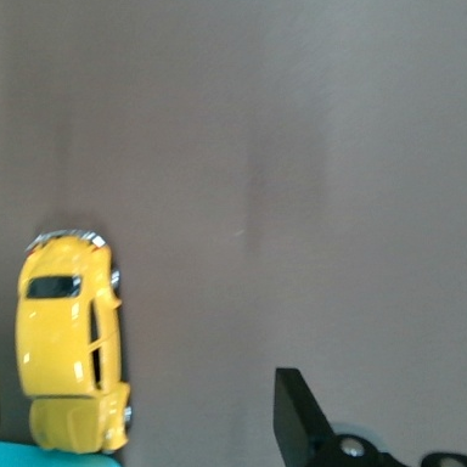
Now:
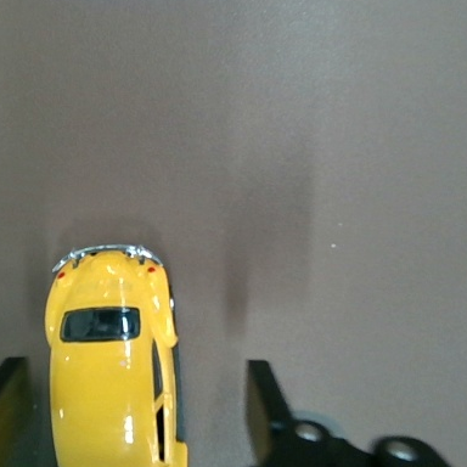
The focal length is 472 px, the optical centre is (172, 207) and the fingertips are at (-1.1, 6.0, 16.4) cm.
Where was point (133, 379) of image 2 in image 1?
[75, 327]
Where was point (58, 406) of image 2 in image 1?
[24, 346]
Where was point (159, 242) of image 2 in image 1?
[108, 229]
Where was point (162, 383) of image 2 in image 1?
[99, 332]
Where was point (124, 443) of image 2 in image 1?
[69, 374]
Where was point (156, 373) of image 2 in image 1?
[93, 324]
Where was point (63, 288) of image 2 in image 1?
[32, 262]
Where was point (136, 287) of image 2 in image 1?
[83, 262]
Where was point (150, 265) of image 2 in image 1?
[95, 246]
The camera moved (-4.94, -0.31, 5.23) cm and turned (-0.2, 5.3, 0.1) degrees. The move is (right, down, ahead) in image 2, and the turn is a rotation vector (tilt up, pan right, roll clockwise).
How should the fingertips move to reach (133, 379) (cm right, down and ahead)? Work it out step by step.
In image 1: (75, 327)
Lens distortion: small
With the camera's turn undone = (75, 327) rotated by (0.2, -5.3, -0.1) degrees = (29, 328)
Disparity in x = 29 − 133 = -104 px
Pixels from centre = 29 − 172 = -143 px
Depth = (focal length × move right − pixels from centre × move ahead) / disparity = (472 × (-4.94) − (-143) × 5.23) / (-104) = (-2331.68 − (-747.89)) / (-104) = -1583.79 / (-104) = 15.2 cm
Right of the camera = (x − centre x) × depth / focal length = (133 − 172) × 15.2 / 472 = -1.3 cm
Down from the camera = (y − centre y) × depth / focal length = (379 − 207) × 15.2 / 472 = 5.5 cm
Offset = (right, down, depth) − fingertips = (-1.3, 5.5, 15.2) − (-1.1, 6.0, 16.4) = (-0.2, -0.5, -1.2) cm
Between the fingers? yes
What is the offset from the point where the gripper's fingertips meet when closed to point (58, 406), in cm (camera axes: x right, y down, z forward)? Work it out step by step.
In image 1: (24, 346)
Lens distortion: small
With the camera's turn undone = (24, 346) rotated by (0.2, -5.3, -0.1) degrees = (-25, 349)
Disparity in x = -25 − 58 = -83 px
Pixels from centre = -25 − 172 = -197 px
Depth = (focal length × move right − pixels from centre × move ahead) / disparity = (472 × (-4.94) − (-197) × 5.23) / (-83) = (-2331.68 − (-1030.31)) / (-83) = -1301.37 / (-83) = 15.7 cm
Right of the camera = (x − centre x) × depth / focal length = (58 − 172) × 15.7 / 472 = -3.8 cm
Down from the camera = (y − centre y) × depth / focal length = (406 − 207) × 15.7 / 472 = 6.6 cm
Offset = (right, down, depth) − fingertips = (-3.8, 6.6, 15.7) − (-1.1, 6.0, 16.4) = (-2.7, 0.6, -0.7) cm
Between the fingers? maybe
